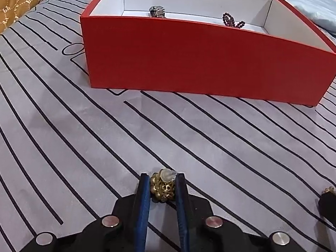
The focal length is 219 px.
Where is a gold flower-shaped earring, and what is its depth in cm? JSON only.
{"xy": [161, 187], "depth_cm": 12.2}
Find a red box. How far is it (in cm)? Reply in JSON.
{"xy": [207, 69], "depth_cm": 16.2}
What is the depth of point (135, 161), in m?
0.138
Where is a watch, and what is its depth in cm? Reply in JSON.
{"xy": [158, 11], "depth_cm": 25.5}
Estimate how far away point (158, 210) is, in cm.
11.8
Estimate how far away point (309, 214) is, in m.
0.117
